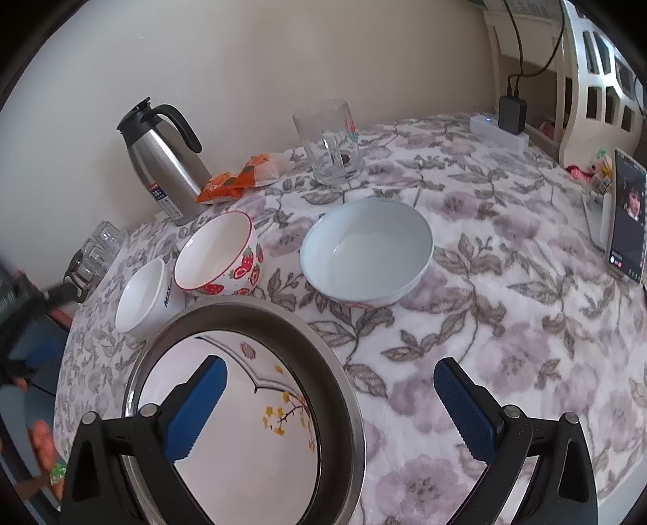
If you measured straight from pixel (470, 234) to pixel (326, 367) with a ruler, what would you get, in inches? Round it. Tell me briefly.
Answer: Straight line: 8 inches.
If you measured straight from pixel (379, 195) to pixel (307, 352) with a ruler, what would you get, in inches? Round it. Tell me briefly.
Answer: Straight line: 9 inches.
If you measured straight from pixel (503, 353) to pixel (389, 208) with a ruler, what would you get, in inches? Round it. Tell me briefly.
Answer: Straight line: 7 inches.
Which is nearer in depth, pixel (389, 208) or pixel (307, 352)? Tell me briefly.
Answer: Pixel (307, 352), I think.
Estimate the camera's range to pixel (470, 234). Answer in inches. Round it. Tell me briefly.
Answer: That's 9 inches.
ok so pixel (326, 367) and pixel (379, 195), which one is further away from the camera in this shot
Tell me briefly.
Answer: Pixel (379, 195), it's more distant.
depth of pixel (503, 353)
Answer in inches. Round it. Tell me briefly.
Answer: 6 inches.
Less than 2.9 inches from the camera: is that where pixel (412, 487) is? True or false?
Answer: False
